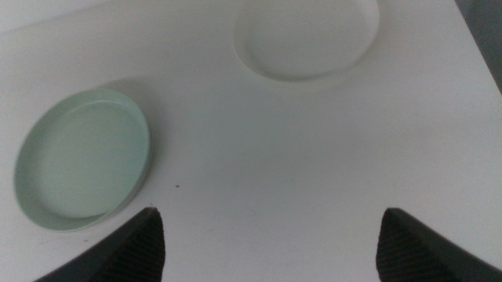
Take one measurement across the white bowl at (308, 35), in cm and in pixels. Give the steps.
Real span ≈ 17.6 cm
Edges: (234, 41), (373, 41)
Span in the image = 373 − 234 = 139 px
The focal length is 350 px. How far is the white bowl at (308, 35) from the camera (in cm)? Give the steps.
Depth = focal length × real span ÷ span in the image = 350 × 17.6 ÷ 139 = 44.3 cm
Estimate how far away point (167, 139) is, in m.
0.452
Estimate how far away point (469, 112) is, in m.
0.385
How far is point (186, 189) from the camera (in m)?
0.418
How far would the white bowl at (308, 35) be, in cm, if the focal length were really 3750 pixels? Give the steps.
Depth = focal length × real span ÷ span in the image = 3750 × 17.6 ÷ 139 = 474.8 cm
